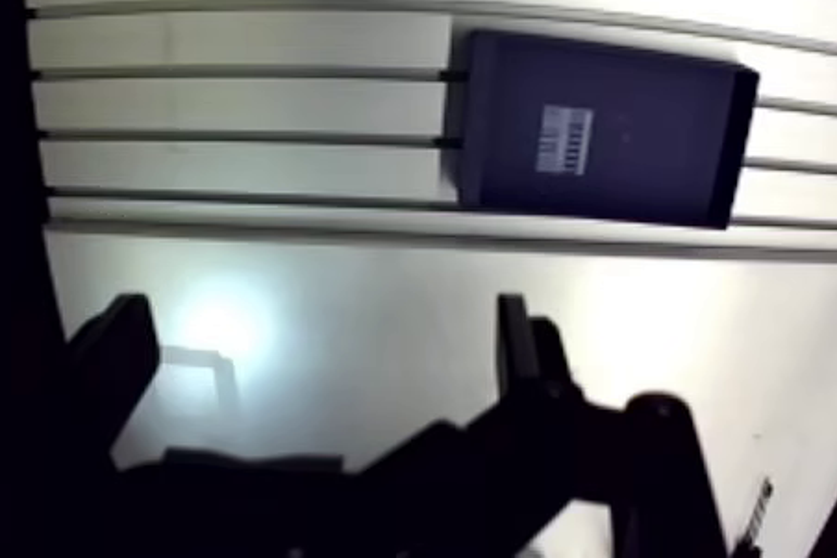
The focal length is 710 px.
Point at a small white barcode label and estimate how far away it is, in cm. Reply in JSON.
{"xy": [565, 136], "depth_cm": 51.3}
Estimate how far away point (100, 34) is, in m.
0.481
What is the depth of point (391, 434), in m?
0.614
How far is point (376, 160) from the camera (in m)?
0.526
